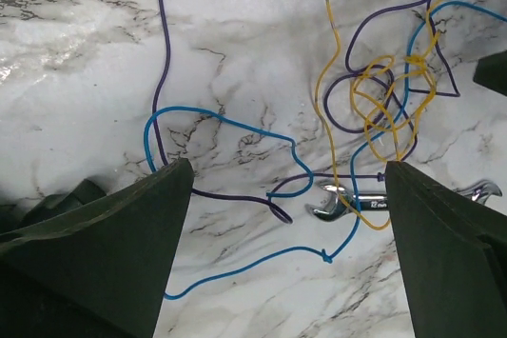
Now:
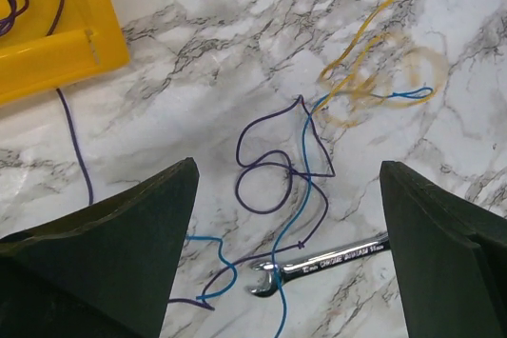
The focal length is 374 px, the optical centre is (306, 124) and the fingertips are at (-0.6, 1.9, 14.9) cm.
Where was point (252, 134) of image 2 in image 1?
[357, 38]
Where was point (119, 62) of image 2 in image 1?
out of view
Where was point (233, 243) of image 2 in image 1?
[306, 154]
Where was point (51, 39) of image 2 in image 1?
out of view
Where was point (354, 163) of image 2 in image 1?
[454, 104]
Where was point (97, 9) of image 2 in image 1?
out of view
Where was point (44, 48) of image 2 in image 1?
out of view
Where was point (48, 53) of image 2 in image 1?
out of view
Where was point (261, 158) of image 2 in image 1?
[360, 68]
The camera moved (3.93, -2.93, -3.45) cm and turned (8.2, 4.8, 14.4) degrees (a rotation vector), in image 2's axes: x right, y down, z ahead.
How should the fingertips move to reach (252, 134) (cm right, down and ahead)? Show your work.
Same point in image 1: (357, 38)
Lens distortion: small
With the camera's turn undone = (357, 38) rotated by (-8.2, -4.8, -14.4) degrees = (309, 87)
Shift in x = 309 − 252 = 57 px
Pixels from centre = 309 − 306 = 3 px
Depth = (focal length × move right − pixels from centre × move ahead) ÷ shift = (374 × 3.93 − 3 × (-3.45)) ÷ 57 = (1469.82 − (-10.35)) ÷ 57 = 1480.17 ÷ 57 = 26.0 cm
Right of the camera = (x − centre x) × depth ÷ focal length = (252 − 306) × 26.0 ÷ 374 = -3.8 cm
Down from the camera = (y − centre y) × depth ÷ focal length = (134 − 124) × 26.0 ÷ 374 = 0.7 cm
Offset = (right, down, depth) − fingertips = (-3.8, 0.7, 26.0) − (-0.6, 1.9, 14.9) = (-3.2, -1.2, 11.1) cm
Between the fingers? no
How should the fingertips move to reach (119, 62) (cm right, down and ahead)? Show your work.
Same point in image 1: out of view, so can't triangulate
Estimated depth ≈ 19.7 cm
Right of the camera ≈ -10.0 cm
Down from the camera ≈ -3.3 cm
Offset = (right, down, depth) − fingertips = (-10.0, -3.3, 19.7) − (-0.6, 1.9, 14.9) = (-9.4, -5.2, 4.8) cm
Between the fingers? no
